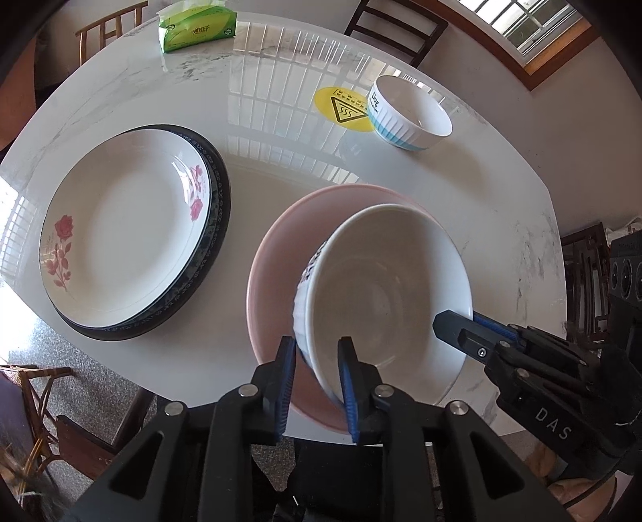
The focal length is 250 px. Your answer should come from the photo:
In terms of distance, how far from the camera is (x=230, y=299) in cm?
18.4

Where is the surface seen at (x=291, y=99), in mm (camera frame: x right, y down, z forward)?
(-31, -223, 247)

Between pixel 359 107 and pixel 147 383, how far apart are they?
0.39m

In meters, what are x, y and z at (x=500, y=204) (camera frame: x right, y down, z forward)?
(0.324, -0.130, 0.330)

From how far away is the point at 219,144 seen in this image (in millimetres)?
208

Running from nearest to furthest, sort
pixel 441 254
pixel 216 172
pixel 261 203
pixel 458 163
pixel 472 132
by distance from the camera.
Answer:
1. pixel 441 254
2. pixel 216 172
3. pixel 261 203
4. pixel 458 163
5. pixel 472 132

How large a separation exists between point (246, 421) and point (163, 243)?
156mm

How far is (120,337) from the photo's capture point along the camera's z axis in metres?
0.13

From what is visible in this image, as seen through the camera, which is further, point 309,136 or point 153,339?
point 309,136

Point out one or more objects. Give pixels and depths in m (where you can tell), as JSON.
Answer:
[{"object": "rose-patterned white plate", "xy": [124, 229], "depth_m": 0.155}, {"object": "white ribbed bowl", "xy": [384, 289], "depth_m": 0.163}, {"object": "blue band", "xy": [393, 138]}, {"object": "green tissue pack", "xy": [197, 26]}, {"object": "marble table", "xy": [501, 192], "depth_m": 0.342}, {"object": "yellow warning sticker", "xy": [341, 108], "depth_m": 0.265}]

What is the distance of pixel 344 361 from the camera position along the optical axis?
9.5 centimetres

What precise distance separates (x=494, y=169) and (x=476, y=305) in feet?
1.02

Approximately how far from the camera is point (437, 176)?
0.28 meters

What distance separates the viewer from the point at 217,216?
15.8 cm

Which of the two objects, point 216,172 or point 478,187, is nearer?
point 216,172

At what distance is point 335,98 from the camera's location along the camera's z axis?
0.878 ft

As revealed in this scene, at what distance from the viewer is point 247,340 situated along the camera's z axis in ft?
0.59

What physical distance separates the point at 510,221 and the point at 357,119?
1.038 feet
